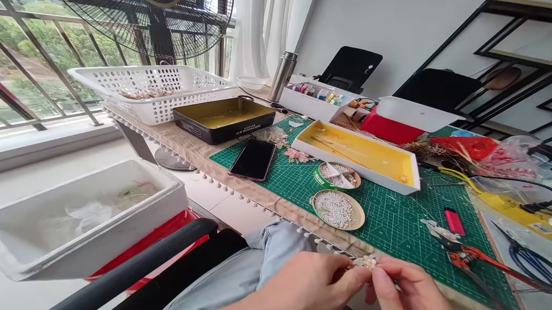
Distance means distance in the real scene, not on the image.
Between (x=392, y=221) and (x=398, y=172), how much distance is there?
0.228 metres

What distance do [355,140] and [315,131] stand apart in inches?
5.12

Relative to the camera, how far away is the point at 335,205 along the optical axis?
13.33 inches

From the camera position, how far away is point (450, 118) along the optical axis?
518 mm

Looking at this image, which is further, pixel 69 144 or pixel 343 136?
pixel 69 144

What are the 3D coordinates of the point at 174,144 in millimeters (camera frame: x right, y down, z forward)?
(-246, -34, 393)

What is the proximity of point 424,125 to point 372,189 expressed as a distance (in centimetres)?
32.5

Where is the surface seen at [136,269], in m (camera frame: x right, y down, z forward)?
(-0.238, 0.258, 0.250)

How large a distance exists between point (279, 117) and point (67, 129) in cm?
164.4

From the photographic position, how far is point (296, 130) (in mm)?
569

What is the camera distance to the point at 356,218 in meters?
0.324

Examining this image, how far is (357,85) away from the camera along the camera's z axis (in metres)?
1.900

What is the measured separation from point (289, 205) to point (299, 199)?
0.099ft

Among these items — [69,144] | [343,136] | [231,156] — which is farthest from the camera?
[69,144]

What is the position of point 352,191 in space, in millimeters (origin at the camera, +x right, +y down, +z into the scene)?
(172, 113, 391)

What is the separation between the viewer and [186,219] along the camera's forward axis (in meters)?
0.518

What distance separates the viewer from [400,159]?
0.538 m

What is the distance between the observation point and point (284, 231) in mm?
395

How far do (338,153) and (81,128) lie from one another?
1744 mm

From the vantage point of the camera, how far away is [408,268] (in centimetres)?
17.6

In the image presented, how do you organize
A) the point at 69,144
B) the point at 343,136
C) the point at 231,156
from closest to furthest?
1. the point at 231,156
2. the point at 343,136
3. the point at 69,144

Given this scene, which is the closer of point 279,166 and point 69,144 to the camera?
point 279,166
